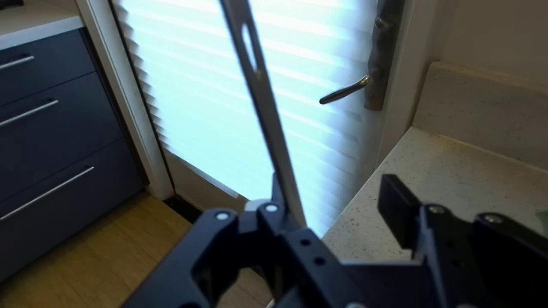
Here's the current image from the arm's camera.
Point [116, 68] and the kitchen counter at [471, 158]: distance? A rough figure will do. 1.19 meters
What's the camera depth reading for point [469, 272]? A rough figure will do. 0.08 meters
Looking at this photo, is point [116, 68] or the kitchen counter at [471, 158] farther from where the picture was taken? point [116, 68]
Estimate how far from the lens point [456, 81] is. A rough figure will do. 0.42 meters
